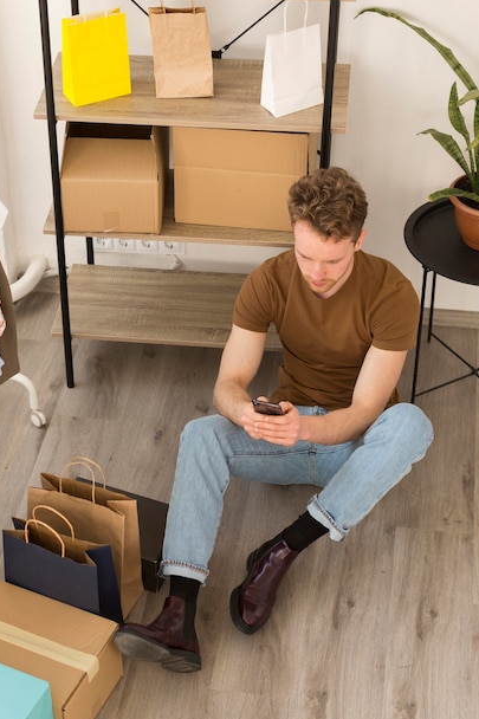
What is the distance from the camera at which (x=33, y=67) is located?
3.07m

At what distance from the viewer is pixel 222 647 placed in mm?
2471

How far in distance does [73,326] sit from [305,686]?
1.27 metres

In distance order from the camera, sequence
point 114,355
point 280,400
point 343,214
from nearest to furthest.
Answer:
point 343,214, point 280,400, point 114,355

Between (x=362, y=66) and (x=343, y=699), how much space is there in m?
1.67

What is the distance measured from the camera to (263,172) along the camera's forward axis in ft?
9.06

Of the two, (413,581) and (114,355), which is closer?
(413,581)

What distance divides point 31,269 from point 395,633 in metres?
1.68

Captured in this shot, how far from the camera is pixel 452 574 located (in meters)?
2.65

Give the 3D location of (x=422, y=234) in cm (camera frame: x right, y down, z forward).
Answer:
(49, -34, 289)

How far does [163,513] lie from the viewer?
2.64m

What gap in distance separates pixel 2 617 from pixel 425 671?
0.95m

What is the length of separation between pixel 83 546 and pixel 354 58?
1528 millimetres

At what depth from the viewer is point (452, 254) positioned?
282cm

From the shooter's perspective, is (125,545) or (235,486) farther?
(235,486)

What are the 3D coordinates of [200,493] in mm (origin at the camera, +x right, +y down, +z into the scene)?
(-89, 306, 2434)

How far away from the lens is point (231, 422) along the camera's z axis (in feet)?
8.30

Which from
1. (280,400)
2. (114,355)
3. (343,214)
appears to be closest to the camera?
(343,214)

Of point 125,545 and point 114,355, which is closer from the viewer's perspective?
point 125,545

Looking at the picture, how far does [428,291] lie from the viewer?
3.40 m

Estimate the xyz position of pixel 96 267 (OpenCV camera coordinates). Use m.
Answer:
(-0.45, -0.29, 3.35)

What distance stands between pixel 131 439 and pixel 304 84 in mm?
1081

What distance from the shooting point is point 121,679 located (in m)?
2.40
